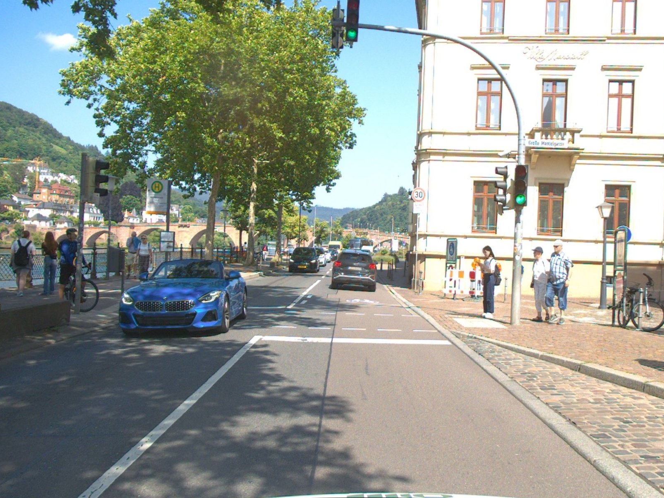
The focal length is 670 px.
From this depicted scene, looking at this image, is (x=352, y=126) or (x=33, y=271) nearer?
(x=33, y=271)

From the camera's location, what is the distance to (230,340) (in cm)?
1128

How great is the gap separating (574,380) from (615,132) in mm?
22244

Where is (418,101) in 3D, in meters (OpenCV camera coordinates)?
(4.29, -6.97, 32.87)

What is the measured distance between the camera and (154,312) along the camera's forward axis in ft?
38.6

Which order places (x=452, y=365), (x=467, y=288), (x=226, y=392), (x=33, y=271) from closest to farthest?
(x=226, y=392)
(x=452, y=365)
(x=33, y=271)
(x=467, y=288)

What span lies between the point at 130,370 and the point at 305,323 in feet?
18.5

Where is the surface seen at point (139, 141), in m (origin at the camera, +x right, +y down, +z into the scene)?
(-9.58, -5.10, 33.85)

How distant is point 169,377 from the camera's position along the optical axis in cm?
811

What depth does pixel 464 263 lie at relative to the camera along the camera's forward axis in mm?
27907

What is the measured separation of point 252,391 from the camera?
7274mm

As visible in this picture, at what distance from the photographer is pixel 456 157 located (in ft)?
92.3

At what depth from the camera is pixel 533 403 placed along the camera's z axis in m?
6.73

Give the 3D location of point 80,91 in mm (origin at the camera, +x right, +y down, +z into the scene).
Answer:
(-11269, -6771, 30647)

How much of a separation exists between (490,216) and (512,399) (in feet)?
71.5

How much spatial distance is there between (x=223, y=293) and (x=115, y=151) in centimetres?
2438

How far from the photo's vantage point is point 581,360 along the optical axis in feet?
28.2

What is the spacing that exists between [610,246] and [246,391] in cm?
2340

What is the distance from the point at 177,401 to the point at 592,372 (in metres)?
4.96

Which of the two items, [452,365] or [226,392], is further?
[452,365]

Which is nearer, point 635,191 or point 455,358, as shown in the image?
point 455,358

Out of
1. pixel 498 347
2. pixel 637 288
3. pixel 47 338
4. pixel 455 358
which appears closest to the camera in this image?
pixel 455 358

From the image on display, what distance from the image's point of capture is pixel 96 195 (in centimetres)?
1436
